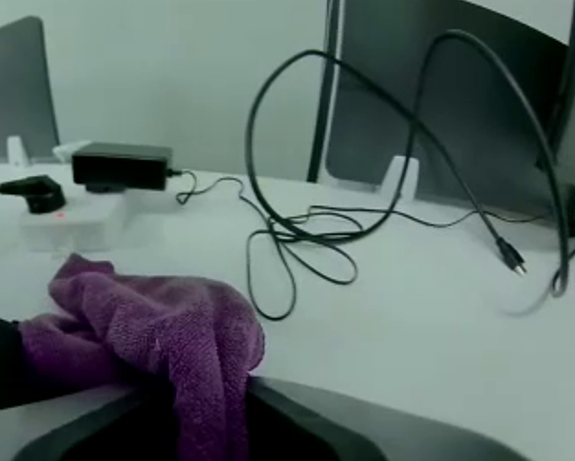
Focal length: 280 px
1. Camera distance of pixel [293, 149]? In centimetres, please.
It's 61.4cm away.
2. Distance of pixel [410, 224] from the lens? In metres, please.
Roughly 0.316m.
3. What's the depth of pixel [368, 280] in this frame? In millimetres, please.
217mm, roughly.
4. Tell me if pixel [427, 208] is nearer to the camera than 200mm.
nope
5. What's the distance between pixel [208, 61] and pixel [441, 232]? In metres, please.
0.528m or so.
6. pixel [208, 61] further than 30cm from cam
yep
